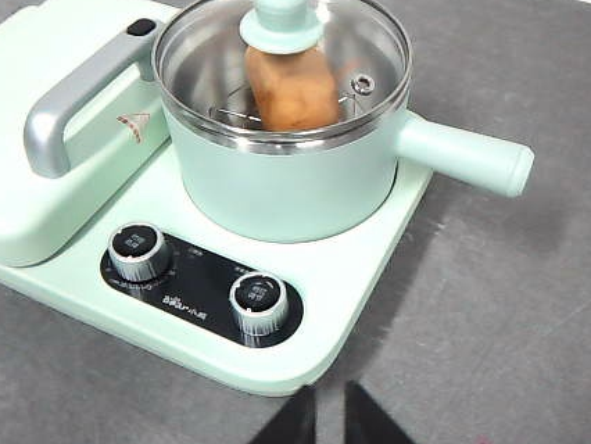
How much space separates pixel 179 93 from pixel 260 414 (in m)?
0.204

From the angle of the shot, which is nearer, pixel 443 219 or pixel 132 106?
pixel 132 106

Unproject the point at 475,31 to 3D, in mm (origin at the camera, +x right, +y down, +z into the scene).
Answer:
(186, -197, 650)

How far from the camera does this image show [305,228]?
0.396 meters

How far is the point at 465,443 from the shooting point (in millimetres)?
370

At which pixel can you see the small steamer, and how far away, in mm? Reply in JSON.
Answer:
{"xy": [282, 167], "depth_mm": 353}

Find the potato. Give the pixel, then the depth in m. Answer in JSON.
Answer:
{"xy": [287, 88], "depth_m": 0.380}

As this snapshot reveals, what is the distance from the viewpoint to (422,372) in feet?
1.318

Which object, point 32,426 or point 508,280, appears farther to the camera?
point 508,280

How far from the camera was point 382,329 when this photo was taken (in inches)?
16.69

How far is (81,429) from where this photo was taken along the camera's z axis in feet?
1.260

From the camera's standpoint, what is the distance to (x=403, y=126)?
0.380 metres

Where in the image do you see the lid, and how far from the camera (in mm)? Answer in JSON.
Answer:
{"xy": [282, 43], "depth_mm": 361}

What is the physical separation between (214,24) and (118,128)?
0.308 ft

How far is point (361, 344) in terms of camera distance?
1.366 ft

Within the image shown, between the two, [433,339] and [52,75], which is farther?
[52,75]

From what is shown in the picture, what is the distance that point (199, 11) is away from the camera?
0.409 meters

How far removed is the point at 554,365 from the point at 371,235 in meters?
0.149

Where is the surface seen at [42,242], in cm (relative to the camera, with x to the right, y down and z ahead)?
(-15.3, 1.3, 38.9)

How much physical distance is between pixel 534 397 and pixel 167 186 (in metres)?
0.282
